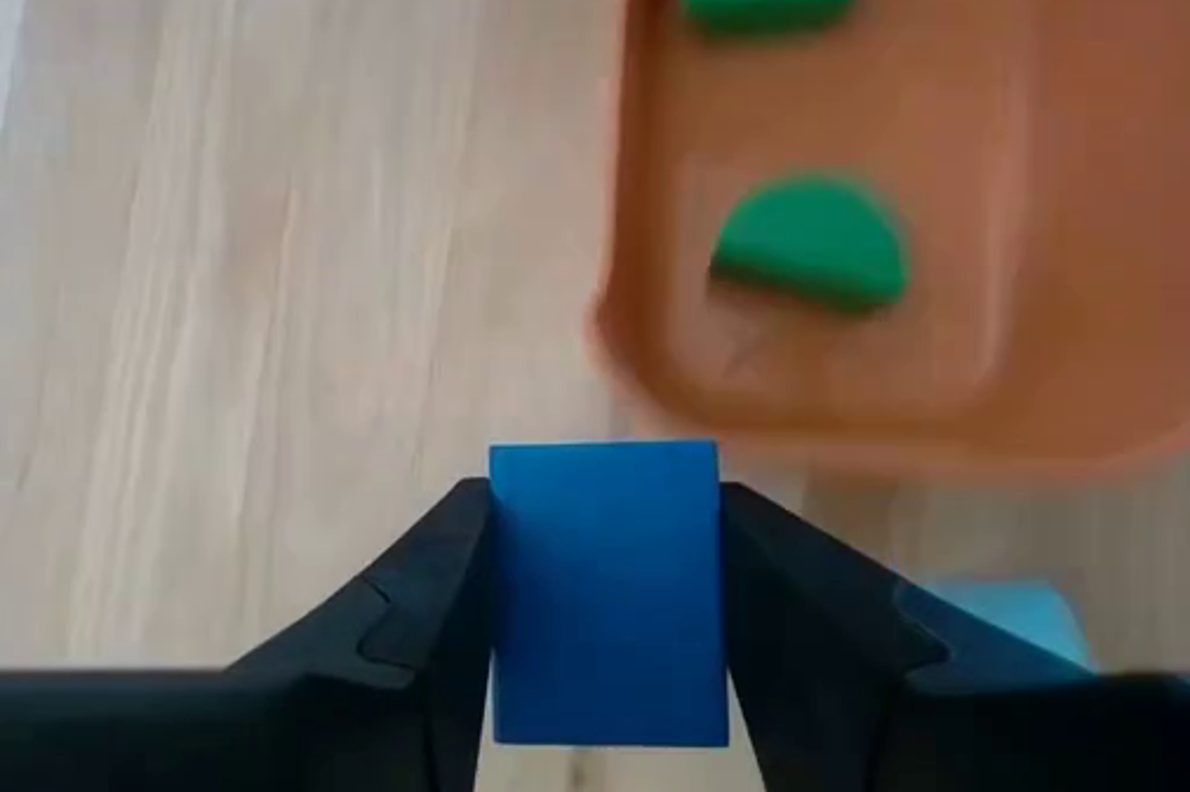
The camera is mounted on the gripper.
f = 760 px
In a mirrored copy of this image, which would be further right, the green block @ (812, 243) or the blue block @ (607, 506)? the blue block
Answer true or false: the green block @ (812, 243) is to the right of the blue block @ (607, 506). true
